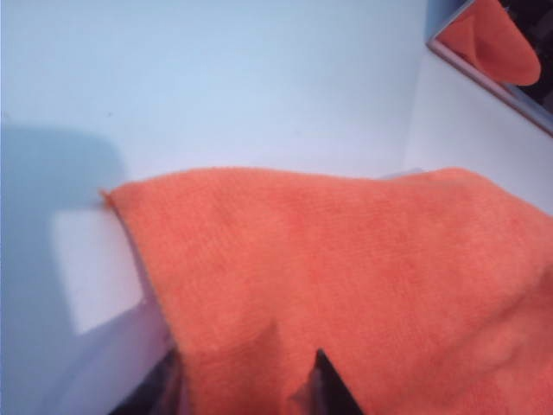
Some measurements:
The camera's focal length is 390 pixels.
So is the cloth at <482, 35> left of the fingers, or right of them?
right
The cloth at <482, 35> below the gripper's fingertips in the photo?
no
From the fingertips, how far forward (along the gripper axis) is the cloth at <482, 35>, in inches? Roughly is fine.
7in
